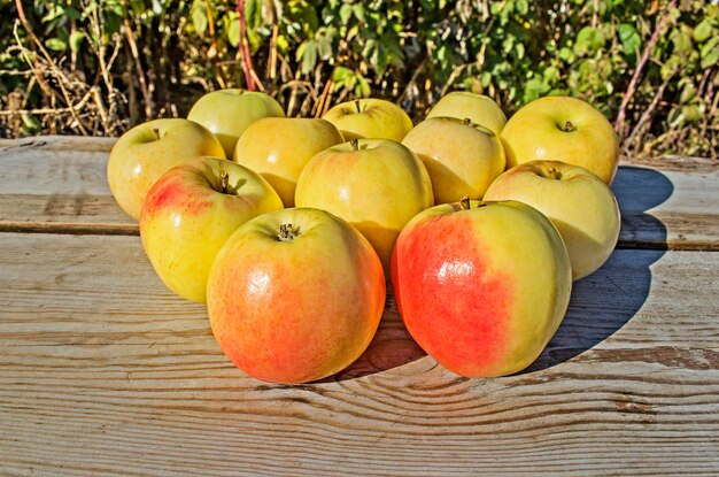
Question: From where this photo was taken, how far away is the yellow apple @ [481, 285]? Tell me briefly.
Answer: From where the picture was taken, the yellow apple @ [481, 285] is about 394 millimetres away.

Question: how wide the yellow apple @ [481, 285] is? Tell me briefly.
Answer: The width of the yellow apple @ [481, 285] is 76 millimetres.

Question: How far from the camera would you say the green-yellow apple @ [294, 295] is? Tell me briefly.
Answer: In this image, the depth of the green-yellow apple @ [294, 295] is roughly 388 millimetres.

